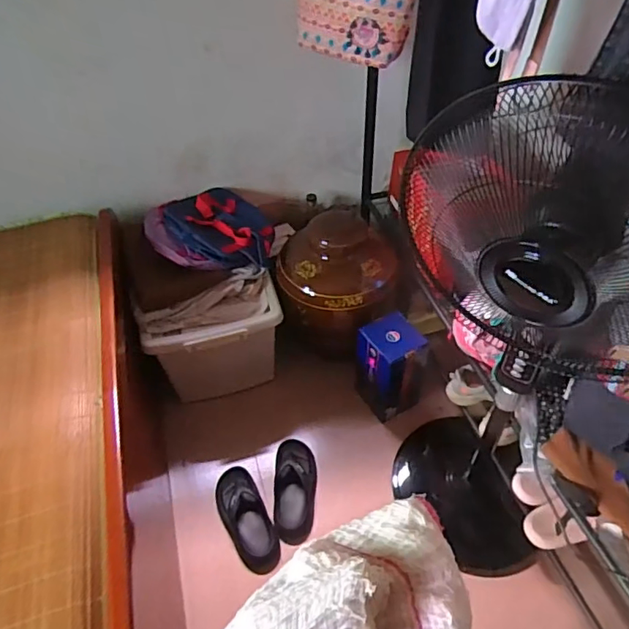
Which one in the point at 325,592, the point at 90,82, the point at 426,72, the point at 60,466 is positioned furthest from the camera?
the point at 90,82

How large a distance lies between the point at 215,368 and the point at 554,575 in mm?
1000

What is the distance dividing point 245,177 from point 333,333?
698 mm

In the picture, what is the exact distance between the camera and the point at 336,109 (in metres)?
1.791

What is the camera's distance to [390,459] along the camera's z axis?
146.1 centimetres

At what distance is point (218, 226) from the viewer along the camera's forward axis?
1.485m

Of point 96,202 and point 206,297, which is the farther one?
point 96,202

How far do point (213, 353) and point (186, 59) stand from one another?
940 mm

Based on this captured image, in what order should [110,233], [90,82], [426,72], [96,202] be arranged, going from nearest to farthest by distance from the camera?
[426,72] < [110,233] < [90,82] < [96,202]

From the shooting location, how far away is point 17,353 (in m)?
1.088

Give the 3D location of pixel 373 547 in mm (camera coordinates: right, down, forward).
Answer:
(32, 128, 285)

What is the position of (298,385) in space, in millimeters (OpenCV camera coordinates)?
(-51, 218, 1608)

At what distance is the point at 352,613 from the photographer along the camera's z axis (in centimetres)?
24.2

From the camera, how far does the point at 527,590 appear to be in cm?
129.3

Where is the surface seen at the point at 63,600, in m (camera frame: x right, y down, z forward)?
(-0.369, 0.421, 0.763)

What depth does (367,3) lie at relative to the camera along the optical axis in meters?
1.198

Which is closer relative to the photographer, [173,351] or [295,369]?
[173,351]

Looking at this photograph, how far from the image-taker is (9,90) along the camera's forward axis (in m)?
1.382

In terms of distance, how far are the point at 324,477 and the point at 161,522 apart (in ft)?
1.535

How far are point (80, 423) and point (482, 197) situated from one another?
793 millimetres

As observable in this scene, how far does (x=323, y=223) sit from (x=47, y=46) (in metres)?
0.878

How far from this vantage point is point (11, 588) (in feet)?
2.579

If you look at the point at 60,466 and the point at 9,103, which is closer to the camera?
the point at 60,466
